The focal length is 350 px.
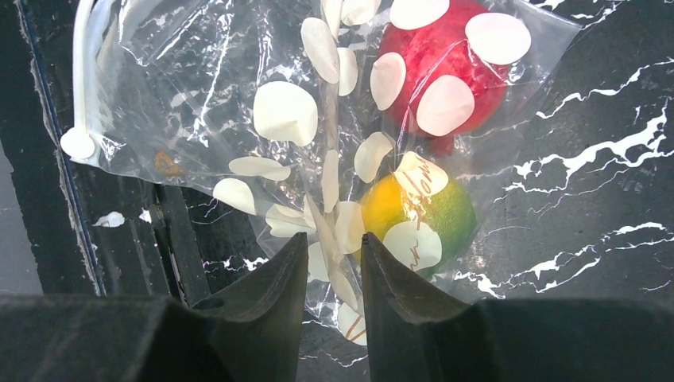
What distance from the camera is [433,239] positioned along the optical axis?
0.553 ft

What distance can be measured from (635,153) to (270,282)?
0.243 meters

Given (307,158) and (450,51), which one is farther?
(307,158)

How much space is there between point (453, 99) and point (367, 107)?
2.24 inches

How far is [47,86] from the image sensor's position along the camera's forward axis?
290 mm

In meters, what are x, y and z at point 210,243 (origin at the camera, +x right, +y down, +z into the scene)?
(-0.100, 0.038, 0.269)

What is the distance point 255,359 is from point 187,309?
2.3cm

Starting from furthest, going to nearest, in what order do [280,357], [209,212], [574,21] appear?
[209,212], [574,21], [280,357]

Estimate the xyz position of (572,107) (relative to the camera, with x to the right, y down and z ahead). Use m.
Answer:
(0.151, -0.056, 0.219)

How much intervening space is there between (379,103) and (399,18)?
4.2 centimetres

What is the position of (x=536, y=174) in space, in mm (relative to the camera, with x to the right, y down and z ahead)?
(130, -13, 224)

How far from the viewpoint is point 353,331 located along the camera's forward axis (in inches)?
7.57

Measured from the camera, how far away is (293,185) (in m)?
0.186

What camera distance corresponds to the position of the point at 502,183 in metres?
0.228

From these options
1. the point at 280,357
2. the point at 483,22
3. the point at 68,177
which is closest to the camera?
the point at 280,357

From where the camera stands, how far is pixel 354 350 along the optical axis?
0.251 meters

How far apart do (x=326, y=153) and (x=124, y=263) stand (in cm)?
21.6

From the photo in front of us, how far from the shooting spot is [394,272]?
0.098 m

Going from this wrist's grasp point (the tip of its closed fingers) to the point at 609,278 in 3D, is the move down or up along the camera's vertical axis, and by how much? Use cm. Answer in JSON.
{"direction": "down", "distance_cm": 3.5}

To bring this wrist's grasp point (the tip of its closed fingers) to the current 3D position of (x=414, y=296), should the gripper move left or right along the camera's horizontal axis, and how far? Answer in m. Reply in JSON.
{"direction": "right", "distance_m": 0.020}

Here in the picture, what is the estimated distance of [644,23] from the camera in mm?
210

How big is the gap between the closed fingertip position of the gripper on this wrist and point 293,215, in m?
0.047

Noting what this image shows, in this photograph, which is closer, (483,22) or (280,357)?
(280,357)

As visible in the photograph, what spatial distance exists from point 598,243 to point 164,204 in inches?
12.42

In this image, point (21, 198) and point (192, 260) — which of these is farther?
point (21, 198)

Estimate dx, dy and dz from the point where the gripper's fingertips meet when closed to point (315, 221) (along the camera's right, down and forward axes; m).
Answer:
(-0.009, -0.005, 0.029)

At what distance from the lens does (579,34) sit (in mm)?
216
